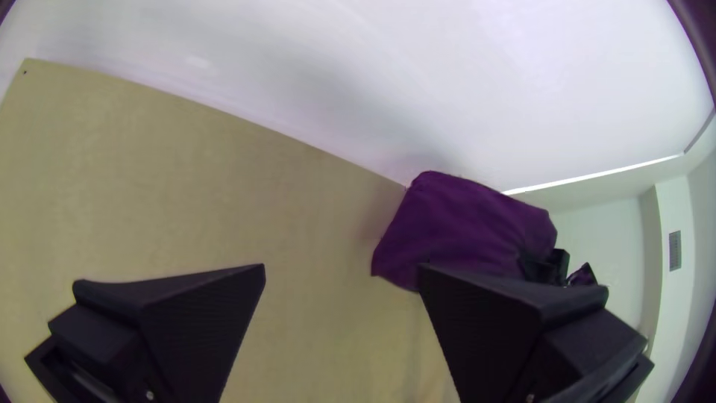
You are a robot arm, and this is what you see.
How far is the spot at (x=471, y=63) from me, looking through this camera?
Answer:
Roughly 319 mm.
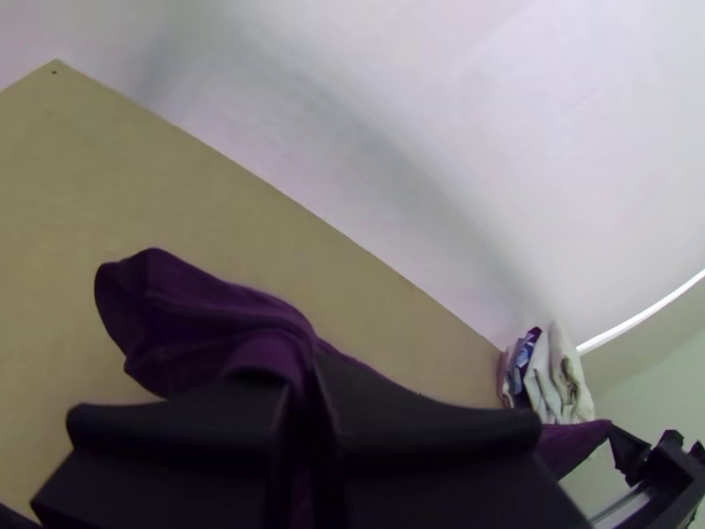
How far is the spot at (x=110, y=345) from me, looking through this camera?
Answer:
Roughly 181 mm.
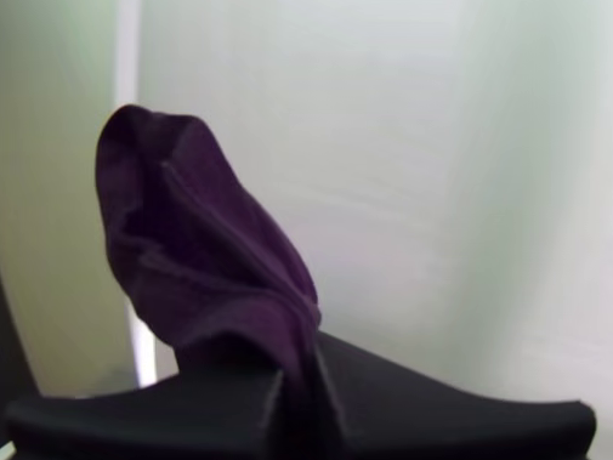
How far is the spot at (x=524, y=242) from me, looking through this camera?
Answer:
Roughly 426 mm.
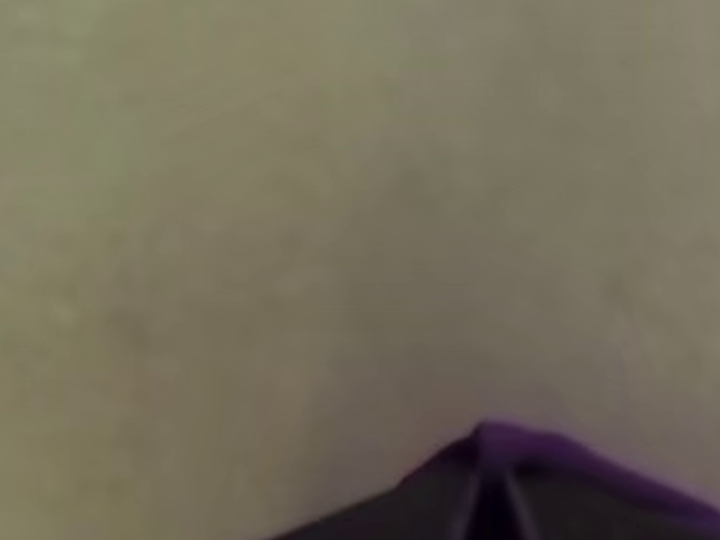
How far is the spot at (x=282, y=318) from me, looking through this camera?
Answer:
Roughly 165 mm.
